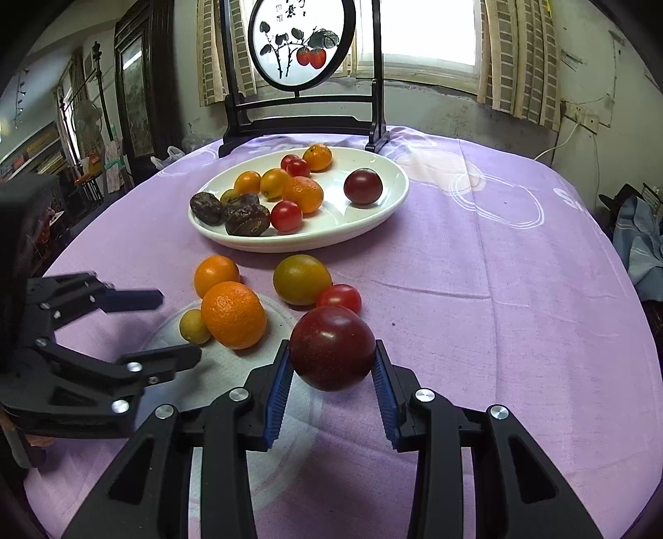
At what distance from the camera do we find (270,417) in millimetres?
72

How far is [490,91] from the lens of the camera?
56.9 centimetres

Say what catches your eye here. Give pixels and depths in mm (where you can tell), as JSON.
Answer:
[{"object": "tall wooden cabinet", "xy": [137, 87]}, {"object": "dark wooden stand", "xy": [301, 46]}, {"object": "purple cloth", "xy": [477, 257], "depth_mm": 215}]

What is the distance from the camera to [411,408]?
0.238ft

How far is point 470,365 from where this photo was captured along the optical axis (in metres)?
0.145

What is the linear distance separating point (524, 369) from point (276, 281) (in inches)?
7.48

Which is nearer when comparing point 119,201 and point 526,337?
point 526,337

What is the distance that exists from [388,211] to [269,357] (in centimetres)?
15.0

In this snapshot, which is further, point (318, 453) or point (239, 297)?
point (239, 297)

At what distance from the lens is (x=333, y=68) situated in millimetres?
330

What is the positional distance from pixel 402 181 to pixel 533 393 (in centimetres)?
24.2

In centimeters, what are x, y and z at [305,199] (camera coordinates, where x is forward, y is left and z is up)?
(24.4, 2.7, 8.2)

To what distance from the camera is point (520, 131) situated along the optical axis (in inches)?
26.86

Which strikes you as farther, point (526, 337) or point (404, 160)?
point (404, 160)

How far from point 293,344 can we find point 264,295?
0.100 metres

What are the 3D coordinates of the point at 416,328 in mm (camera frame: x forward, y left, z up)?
(171, -59, -32)

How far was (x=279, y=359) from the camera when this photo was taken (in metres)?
0.099

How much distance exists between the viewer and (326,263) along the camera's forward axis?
21.9 cm
